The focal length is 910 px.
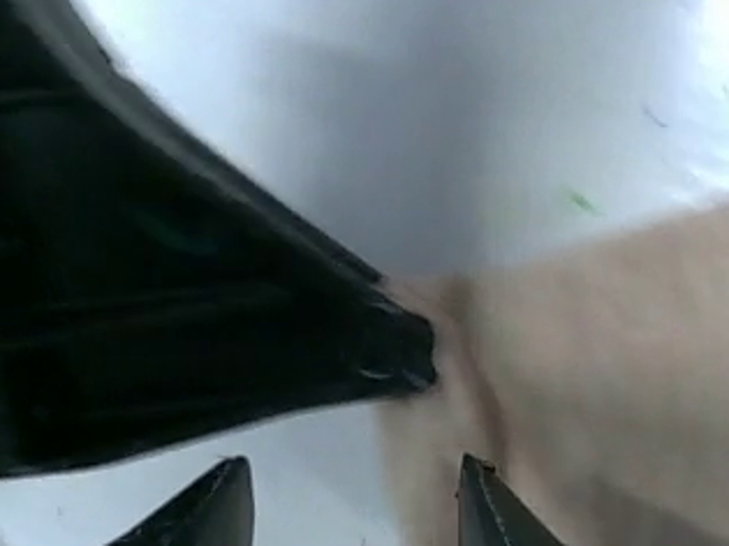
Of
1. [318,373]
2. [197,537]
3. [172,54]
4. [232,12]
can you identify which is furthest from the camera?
[172,54]

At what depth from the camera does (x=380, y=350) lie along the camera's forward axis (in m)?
0.173

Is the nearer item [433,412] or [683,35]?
[683,35]

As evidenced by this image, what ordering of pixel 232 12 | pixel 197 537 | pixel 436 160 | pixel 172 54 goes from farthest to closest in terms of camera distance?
pixel 172 54 > pixel 232 12 > pixel 436 160 > pixel 197 537

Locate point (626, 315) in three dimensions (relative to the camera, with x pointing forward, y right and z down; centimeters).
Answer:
(16.3, 4.7, 0.8)

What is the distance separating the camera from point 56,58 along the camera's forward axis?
0.134 m

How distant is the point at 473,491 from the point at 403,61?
0.107 metres

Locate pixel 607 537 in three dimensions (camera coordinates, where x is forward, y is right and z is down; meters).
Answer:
(0.162, 0.045, 0.049)

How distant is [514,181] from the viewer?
0.592 ft

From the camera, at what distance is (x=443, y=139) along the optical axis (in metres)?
0.194

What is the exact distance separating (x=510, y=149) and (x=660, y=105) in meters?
0.032

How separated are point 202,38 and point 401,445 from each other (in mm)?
129

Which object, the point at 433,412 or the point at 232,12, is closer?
the point at 433,412

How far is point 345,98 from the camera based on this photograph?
21.5 cm

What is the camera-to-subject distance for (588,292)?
16.8 centimetres

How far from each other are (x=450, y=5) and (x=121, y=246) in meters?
0.086

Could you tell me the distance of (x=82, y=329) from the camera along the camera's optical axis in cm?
15.2

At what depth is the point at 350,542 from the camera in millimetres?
216

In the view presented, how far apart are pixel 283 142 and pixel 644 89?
0.321 ft

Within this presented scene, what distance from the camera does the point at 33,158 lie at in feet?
0.463

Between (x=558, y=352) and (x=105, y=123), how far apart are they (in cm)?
9.0

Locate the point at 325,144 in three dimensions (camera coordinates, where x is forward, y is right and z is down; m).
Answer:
(0.220, -0.009, -0.030)

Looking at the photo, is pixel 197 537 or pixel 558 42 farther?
pixel 558 42
